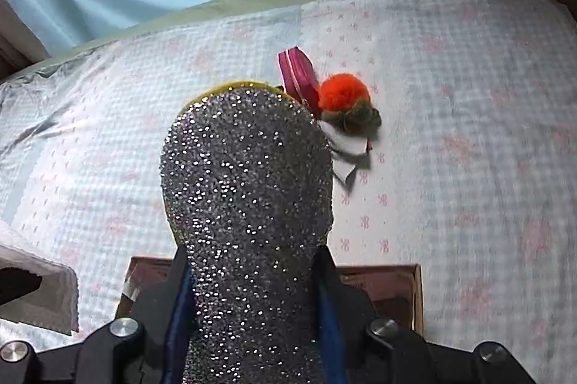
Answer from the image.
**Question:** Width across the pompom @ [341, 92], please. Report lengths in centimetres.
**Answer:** 7.0 cm

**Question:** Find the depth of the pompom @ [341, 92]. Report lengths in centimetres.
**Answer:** 48.5 cm

